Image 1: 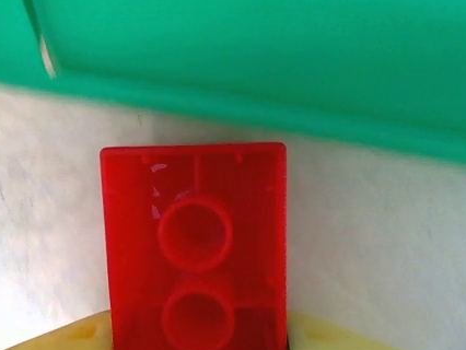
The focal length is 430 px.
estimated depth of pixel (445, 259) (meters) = 0.095
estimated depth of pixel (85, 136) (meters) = 0.097
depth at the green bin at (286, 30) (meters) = 0.051
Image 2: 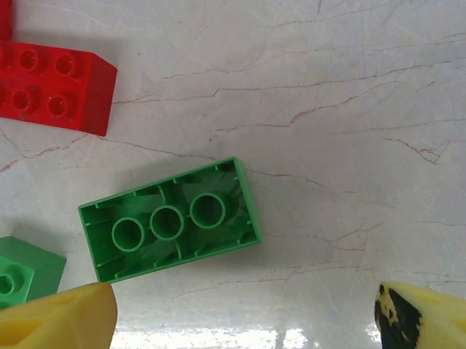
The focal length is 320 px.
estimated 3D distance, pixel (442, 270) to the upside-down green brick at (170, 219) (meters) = 0.108
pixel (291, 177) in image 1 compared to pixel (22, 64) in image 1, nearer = pixel (22, 64) in image 1
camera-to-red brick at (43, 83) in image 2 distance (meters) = 0.129
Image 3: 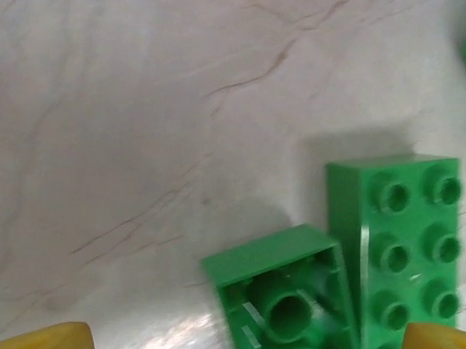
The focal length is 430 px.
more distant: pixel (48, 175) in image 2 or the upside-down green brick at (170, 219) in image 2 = pixel (48, 175) in image 2
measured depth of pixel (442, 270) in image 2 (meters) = 0.121
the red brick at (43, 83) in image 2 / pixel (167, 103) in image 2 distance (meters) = 0.049
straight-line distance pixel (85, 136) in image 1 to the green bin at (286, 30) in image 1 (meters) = 0.062
